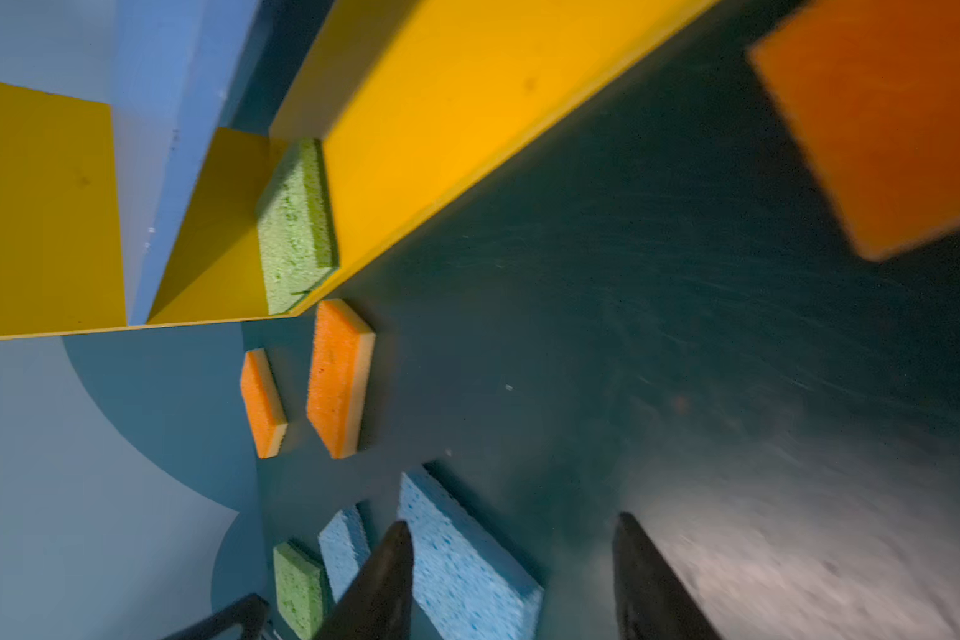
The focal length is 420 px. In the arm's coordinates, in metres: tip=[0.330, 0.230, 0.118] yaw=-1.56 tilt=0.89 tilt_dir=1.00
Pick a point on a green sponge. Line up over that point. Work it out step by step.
Green sponge: at (295, 231)
Spot straight below the gripper: (690, 432)
Error right in the image ≈ -0.327 m
Error up in the image ≈ 0.104 m
Image right, in the arm's axes = (cos(yaw), sin(yaw)) = (cos(-1.56), sin(-1.56)) = (0.011, -1.000)
Image up, in the arm's axes = (-sin(yaw), cos(yaw)) = (1.000, 0.011)
Move = error right * image right + error up * image up = -0.327 * (0.011, -1.000) + 0.104 * (1.000, 0.011) = (0.100, 0.328) m
Target = tip + move = (0.330, 0.230) + (0.100, 0.328) = (0.430, 0.558) m
Length of the move = sqrt(0.100^2 + 0.328^2) = 0.343 m
Lined up before the move (within 0.02 m)? 0.343 >= 0.02, so no
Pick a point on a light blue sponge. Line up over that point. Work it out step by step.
Light blue sponge: at (478, 593)
Spot straight below the gripper: (690, 432)
Error right in the image ≈ -0.117 m
Error up in the image ≈ -0.114 m
Image right, in the arm's axes = (cos(yaw), sin(yaw)) = (cos(-1.56), sin(-1.56)) = (0.011, -1.000)
Image up, in the arm's axes = (-sin(yaw), cos(yaw)) = (1.000, 0.011)
Move = error right * image right + error up * image up = -0.117 * (0.011, -1.000) + (-0.114) * (1.000, 0.011) = (-0.115, 0.116) m
Target = tip + move = (0.330, 0.230) + (-0.115, 0.116) = (0.215, 0.346) m
Length of the move = sqrt((-0.115)^2 + 0.116^2) = 0.163 m
Lined up before the move (within 0.02 m)? 0.163 >= 0.02, so no
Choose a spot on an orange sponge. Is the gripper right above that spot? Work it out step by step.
Orange sponge: at (345, 339)
Spot straight below the gripper: (690, 432)
Error right in the image ≈ -0.267 m
Error up in the image ≈ 0.017 m
Image right, in the arm's axes = (cos(yaw), sin(yaw)) = (cos(-1.56), sin(-1.56)) = (0.011, -1.000)
Image up, in the arm's axes = (-sin(yaw), cos(yaw)) = (1.000, 0.011)
Move = error right * image right + error up * image up = -0.267 * (0.011, -1.000) + 0.017 * (1.000, 0.011) = (0.014, 0.267) m
Target = tip + move = (0.330, 0.230) + (0.014, 0.267) = (0.344, 0.497) m
Length of the move = sqrt(0.014^2 + 0.267^2) = 0.267 m
Lined up (within 0.02 m)? 0.267 >= 0.02, so no
